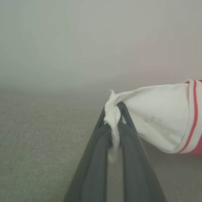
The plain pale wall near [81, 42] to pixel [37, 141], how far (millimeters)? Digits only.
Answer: 242
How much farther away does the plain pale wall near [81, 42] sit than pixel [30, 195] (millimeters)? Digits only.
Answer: 184
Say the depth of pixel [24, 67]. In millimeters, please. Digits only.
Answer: 398
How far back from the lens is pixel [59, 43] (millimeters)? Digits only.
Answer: 345
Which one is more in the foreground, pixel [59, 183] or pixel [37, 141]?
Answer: pixel [59, 183]
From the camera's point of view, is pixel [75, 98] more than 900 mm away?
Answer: no
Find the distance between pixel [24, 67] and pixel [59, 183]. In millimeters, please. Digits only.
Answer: 338
